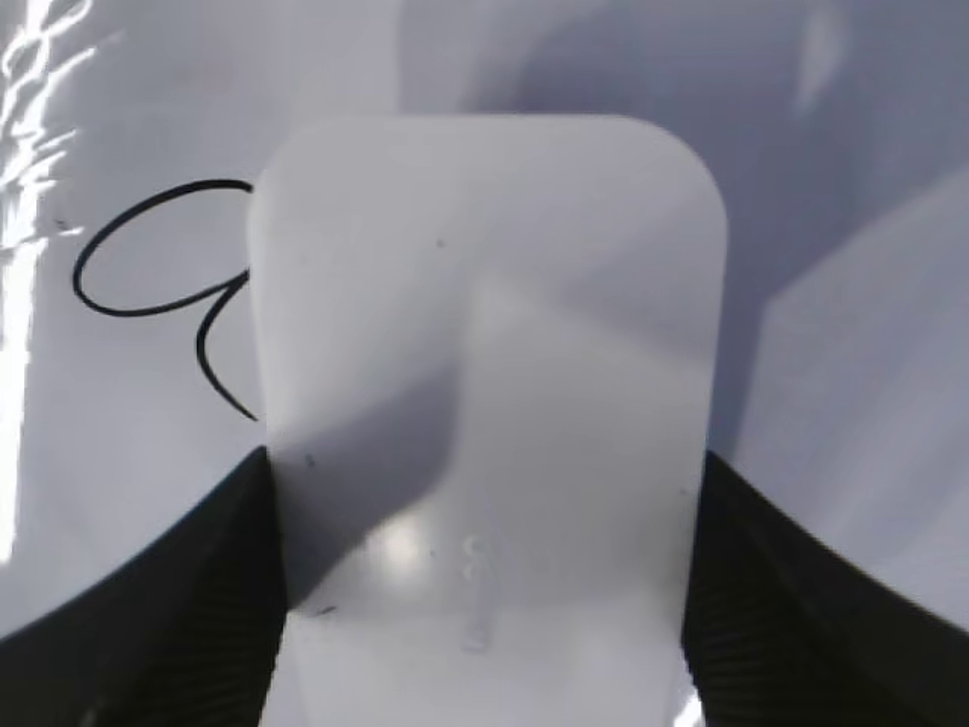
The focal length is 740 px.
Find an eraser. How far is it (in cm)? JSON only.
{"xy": [485, 335], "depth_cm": 10.3}
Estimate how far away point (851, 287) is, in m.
0.161
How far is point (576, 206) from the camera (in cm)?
9.8
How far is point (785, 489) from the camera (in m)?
0.186
